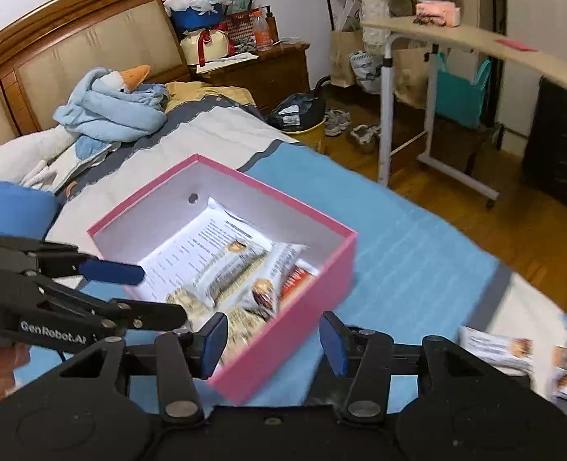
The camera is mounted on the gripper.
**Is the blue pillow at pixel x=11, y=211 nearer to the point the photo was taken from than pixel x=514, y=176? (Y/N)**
Y

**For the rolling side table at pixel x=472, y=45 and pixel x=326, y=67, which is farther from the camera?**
pixel x=326, y=67

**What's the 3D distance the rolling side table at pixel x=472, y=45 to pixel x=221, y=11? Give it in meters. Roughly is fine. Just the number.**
0.96

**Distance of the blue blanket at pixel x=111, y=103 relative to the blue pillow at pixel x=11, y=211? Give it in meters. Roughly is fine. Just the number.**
0.42

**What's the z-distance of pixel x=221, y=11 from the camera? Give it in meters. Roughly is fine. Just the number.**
1.01

